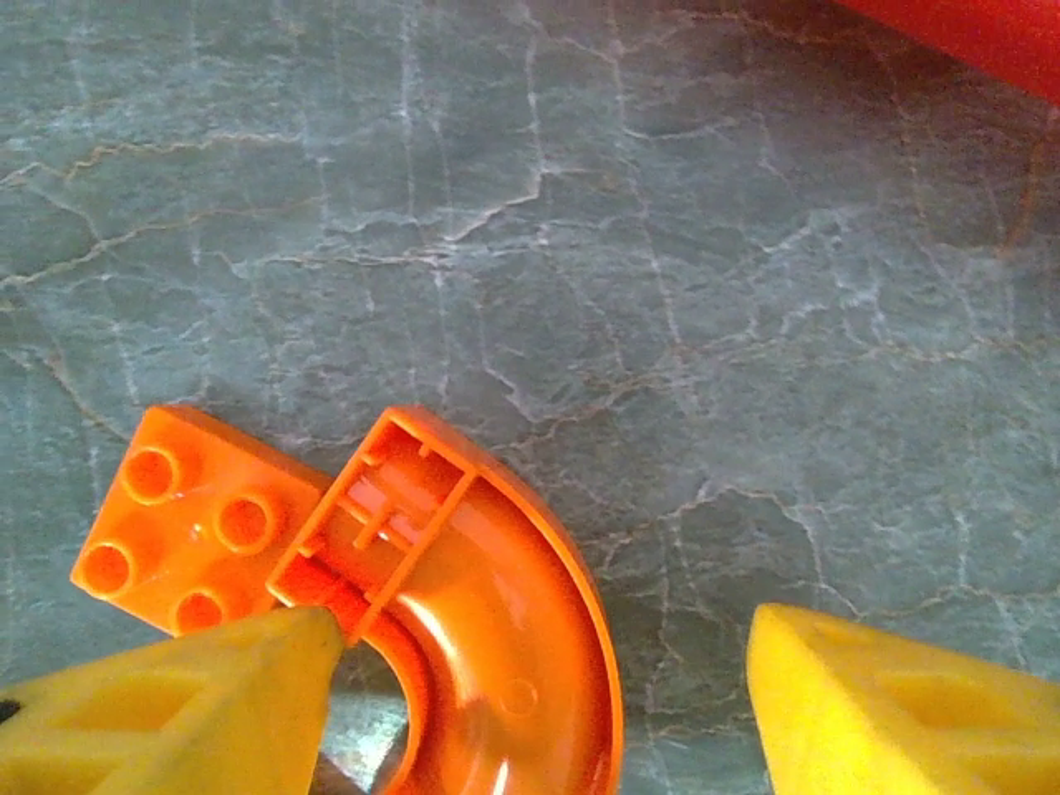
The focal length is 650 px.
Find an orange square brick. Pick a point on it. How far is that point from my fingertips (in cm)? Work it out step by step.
Where the fingertips would meet: pixel (539, 635), depth ≈ 9.3 cm
Orange square brick: pixel (189, 539), depth ≈ 9.9 cm
Forward = object depth − fingertip depth = 9.9 − 9.3 = 0.6 cm
Right of the fingertips ≈ -5.4 cm
Down from the fingertips ≈ -1.3 cm
Distance = √(forward² + right² + down²) = √(0.6² + (-5.4)² + (-1.3)²) = 5.6 cm
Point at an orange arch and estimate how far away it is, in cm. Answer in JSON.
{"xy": [481, 613], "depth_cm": 9.6}
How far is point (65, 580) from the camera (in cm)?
11.2
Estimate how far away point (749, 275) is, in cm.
10.6
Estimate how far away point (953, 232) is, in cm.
10.5
